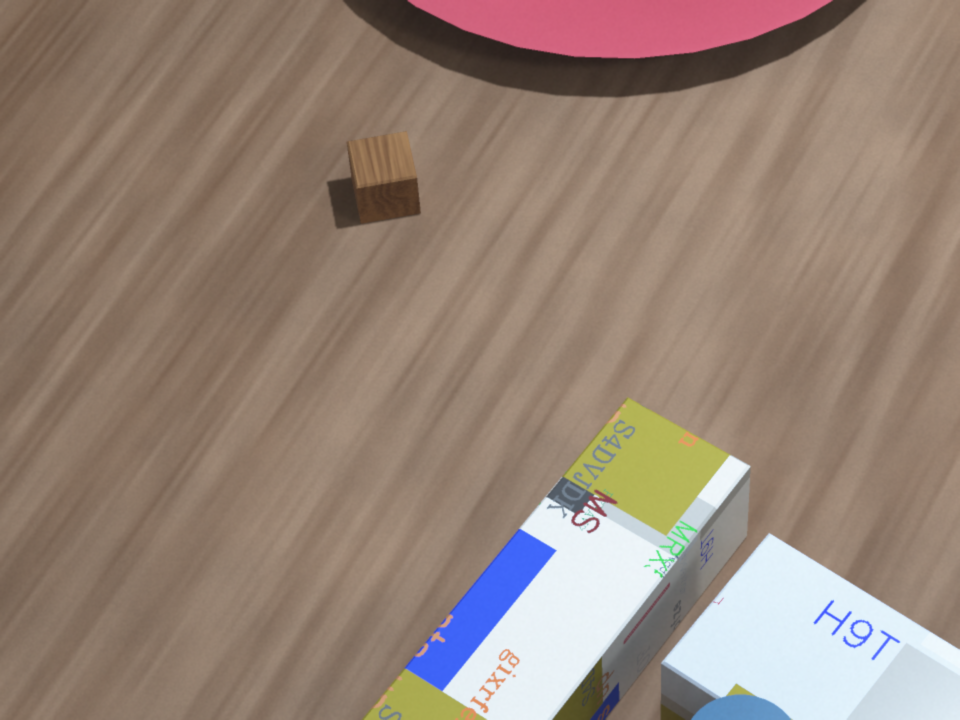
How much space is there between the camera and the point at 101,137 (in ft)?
3.241

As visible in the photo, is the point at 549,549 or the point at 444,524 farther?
the point at 444,524

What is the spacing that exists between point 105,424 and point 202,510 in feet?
0.152

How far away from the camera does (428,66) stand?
0.999 meters

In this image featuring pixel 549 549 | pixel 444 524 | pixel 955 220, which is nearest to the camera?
pixel 549 549

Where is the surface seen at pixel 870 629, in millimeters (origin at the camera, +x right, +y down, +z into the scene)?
(108, 74, 804)

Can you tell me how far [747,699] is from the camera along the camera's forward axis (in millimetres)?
752

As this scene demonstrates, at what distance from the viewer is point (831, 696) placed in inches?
31.20

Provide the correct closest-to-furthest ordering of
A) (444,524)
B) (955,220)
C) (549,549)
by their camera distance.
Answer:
(549,549)
(444,524)
(955,220)

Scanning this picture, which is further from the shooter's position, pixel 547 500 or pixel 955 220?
pixel 955 220

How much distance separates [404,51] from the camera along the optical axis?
39.51 inches

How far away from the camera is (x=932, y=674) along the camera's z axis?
79.5 cm

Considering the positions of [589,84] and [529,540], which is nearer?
[529,540]

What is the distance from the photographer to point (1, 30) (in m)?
1.018

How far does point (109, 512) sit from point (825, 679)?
0.238m

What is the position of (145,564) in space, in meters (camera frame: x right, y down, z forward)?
(-0.102, 0.063, 0.890)

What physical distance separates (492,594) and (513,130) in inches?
8.21

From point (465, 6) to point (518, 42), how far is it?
0.027 m

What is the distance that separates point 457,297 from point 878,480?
150 millimetres

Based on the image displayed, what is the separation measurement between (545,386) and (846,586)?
14.6 centimetres

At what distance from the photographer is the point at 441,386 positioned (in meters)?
0.922

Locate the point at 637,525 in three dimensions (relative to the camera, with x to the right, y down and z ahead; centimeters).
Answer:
(4.6, 4.8, 84.2)

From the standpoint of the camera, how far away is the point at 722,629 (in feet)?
2.644
